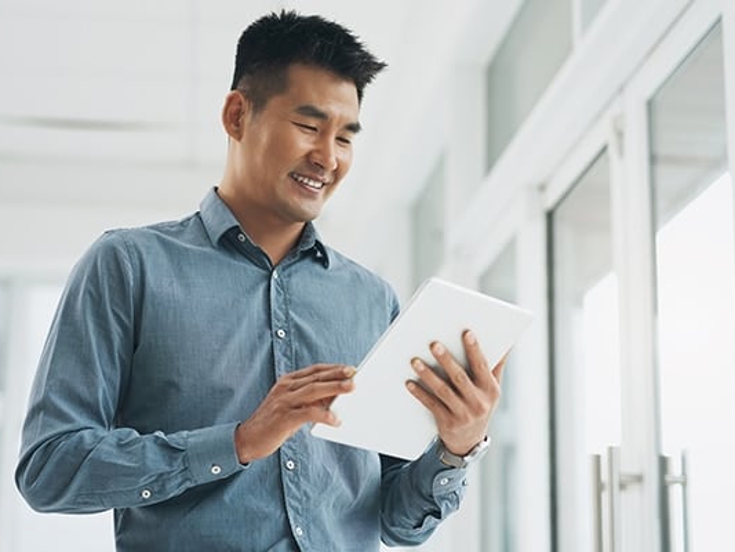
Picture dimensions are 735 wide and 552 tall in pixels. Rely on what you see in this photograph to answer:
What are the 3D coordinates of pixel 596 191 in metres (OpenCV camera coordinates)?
(0.51, -0.19, 2.91)

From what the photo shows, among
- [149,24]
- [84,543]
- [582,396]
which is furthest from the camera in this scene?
[84,543]

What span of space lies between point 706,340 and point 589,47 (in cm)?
71

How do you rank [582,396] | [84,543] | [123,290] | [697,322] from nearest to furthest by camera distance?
[123,290], [697,322], [582,396], [84,543]

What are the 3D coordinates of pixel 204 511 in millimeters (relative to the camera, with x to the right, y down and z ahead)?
(-185, 268, 1506)

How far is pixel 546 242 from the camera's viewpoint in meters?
3.32

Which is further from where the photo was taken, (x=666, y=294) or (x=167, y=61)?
(x=167, y=61)

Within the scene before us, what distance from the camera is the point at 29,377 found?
5.97 metres

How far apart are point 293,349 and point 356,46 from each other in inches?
17.1

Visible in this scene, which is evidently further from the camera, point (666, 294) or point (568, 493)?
point (568, 493)

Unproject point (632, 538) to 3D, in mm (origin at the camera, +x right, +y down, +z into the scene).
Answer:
(495, 491, 2450)

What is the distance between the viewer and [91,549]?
224 inches

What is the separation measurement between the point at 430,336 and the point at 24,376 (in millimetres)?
4812

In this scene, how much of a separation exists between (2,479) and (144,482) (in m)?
4.72

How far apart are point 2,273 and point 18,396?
1.86 ft

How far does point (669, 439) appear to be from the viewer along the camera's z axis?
236cm

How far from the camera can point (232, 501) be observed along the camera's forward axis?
151cm

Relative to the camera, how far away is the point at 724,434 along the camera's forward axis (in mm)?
2093

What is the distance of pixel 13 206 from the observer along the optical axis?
5865mm

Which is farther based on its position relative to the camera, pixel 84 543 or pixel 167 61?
pixel 84 543

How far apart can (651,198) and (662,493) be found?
563mm

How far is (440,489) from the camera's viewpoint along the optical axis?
1.59 meters

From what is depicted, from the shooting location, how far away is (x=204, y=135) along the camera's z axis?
18.0 feet
